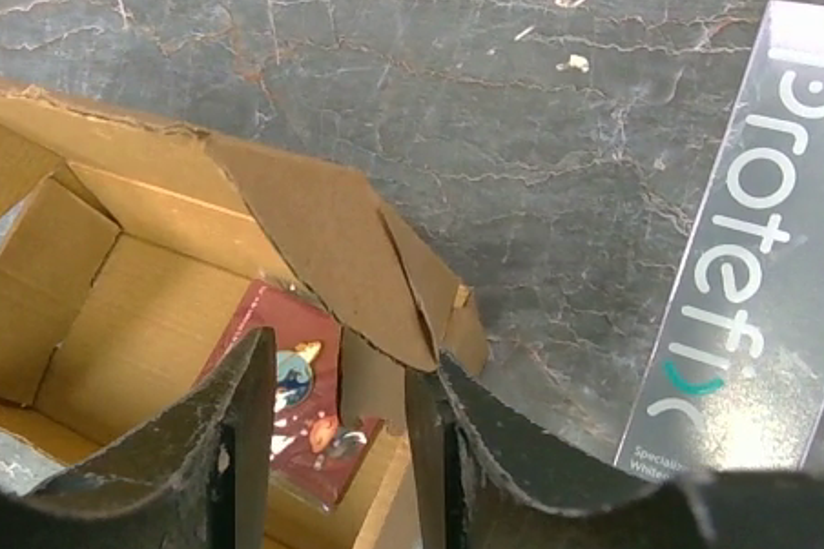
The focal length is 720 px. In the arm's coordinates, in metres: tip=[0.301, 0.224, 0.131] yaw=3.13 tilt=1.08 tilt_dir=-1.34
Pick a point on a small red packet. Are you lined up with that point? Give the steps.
Small red packet: at (318, 455)
Spot straight below the gripper: (476, 353)
Error right in the picture ≈ -0.053 m
Error up in the picture ≈ -0.036 m
Picture right, in the arm's axes = (cos(yaw), sin(yaw)) = (cos(3.13), sin(3.13)) = (-1.000, 0.012)
Picture up, in the arm's axes = (-sin(yaw), cos(yaw)) = (-0.012, -1.000)
Move = error right × picture right + error up × picture up = -0.053 × (-1.000, 0.012) + (-0.036) × (-0.012, -1.000) = (0.053, 0.035) m
Target = tip + move = (0.301, 0.224) + (0.053, 0.035) = (0.354, 0.259) m
Distance to move = √(0.053² + 0.035²) = 0.064 m
Lined up (within 0.02 m)? 0.064 ≥ 0.02, so no
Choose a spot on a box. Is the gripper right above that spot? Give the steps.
Box: at (152, 217)
Spot straight below the gripper: (476, 353)
Error right in the picture ≈ -0.126 m
Error up in the picture ≈ 0.057 m
Picture right, in the arm's axes = (cos(yaw), sin(yaw)) = (cos(3.13), sin(3.13)) = (-1.000, 0.012)
Picture up, in the arm's axes = (-sin(yaw), cos(yaw)) = (-0.012, -1.000)
Move = error right × picture right + error up × picture up = -0.126 × (-1.000, 0.012) + 0.057 × (-0.012, -1.000) = (0.125, -0.059) m
Target = tip + move = (0.301, 0.224) + (0.125, -0.059) = (0.426, 0.165) m
Distance to move = √(0.125² + (-0.059)²) = 0.138 m
Lined up (within 0.02 m)? 0.138 ≥ 0.02, so no
